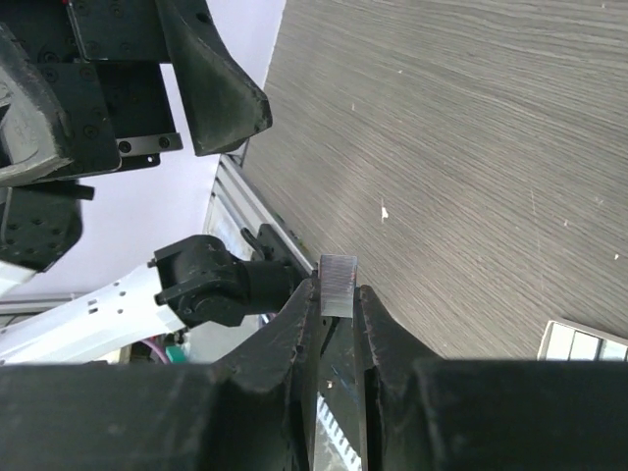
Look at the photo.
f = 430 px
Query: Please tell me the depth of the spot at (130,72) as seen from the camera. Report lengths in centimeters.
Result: 21.8
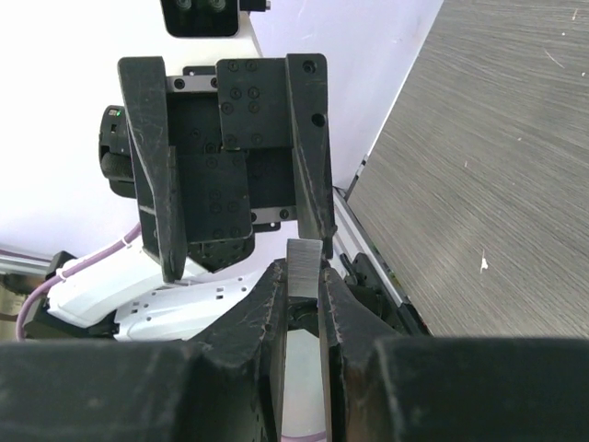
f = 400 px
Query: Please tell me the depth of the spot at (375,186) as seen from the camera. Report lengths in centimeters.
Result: 61.6
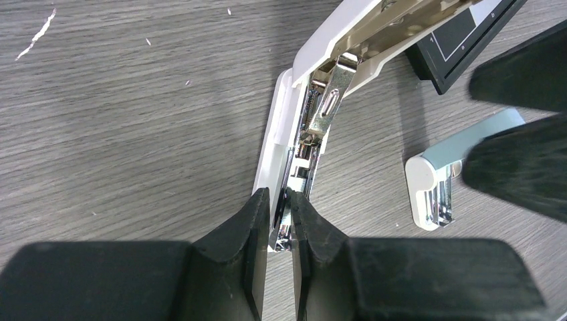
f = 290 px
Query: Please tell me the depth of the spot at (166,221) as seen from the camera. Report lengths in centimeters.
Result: 15.1
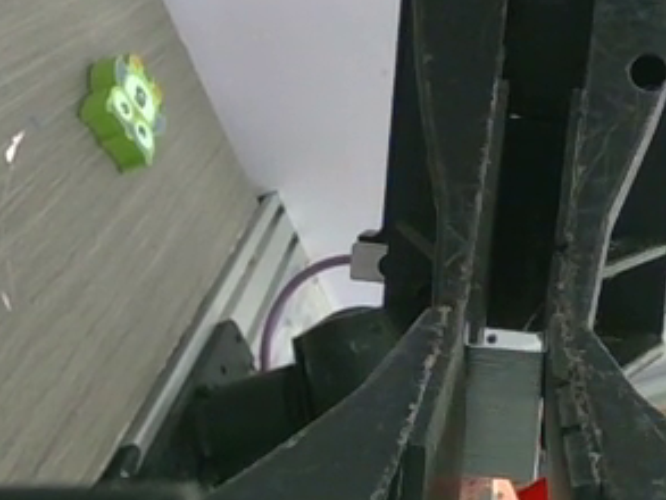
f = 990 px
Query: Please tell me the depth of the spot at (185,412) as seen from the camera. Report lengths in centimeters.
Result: 59.4
